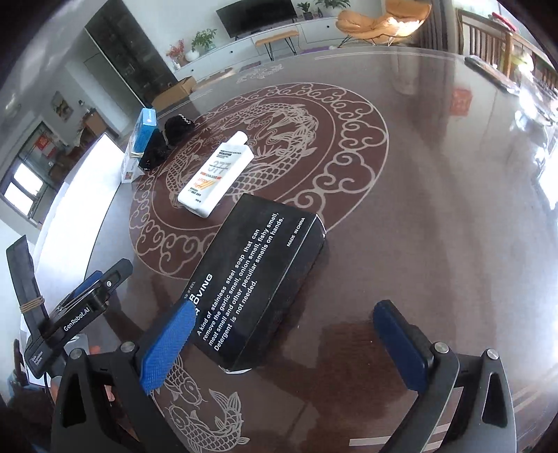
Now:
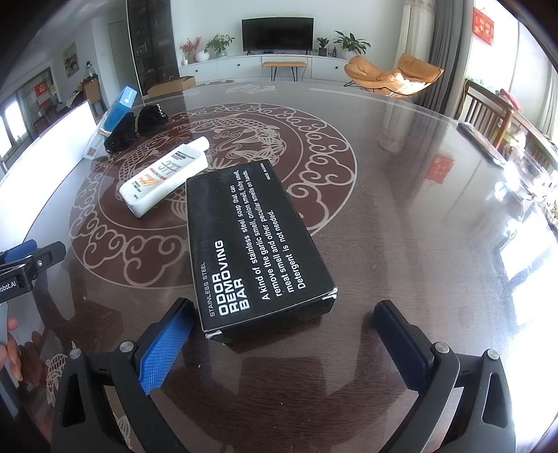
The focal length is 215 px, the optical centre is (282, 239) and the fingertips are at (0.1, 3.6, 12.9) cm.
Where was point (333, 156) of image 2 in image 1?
[362, 120]
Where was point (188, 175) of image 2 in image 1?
[240, 169]
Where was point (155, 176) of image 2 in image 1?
[209, 178]
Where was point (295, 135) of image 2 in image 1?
[322, 108]
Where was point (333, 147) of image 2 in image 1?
[359, 111]
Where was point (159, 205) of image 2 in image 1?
[221, 202]
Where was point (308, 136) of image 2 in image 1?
[333, 106]
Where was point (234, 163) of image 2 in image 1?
[277, 148]
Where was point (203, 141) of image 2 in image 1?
[241, 135]
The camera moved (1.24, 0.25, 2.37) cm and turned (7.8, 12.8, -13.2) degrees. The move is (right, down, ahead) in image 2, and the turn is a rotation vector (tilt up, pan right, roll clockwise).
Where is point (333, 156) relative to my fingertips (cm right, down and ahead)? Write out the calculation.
In image 1: (362, 120)
Lens distortion: too large to triangulate
Depth by eye ≈ 21.2 cm
Right of the camera ≈ 5.4 cm
Down from the camera ≈ -8.8 cm
Offset = (right, down, depth) − fingertips = (5.4, -8.8, 21.2) − (0.1, 3.6, 12.9) = (5.3, -12.4, 8.3) cm
Between the fingers? no
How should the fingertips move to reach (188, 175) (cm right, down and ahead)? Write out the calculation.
In image 1: (240, 169)
Lens distortion: too large to triangulate
Depth by eye ≈ 17.6 cm
Right of the camera ≈ -8.5 cm
Down from the camera ≈ -5.8 cm
Offset = (right, down, depth) − fingertips = (-8.5, -5.8, 17.6) − (0.1, 3.6, 12.9) = (-8.6, -9.4, 4.7) cm
Between the fingers? no
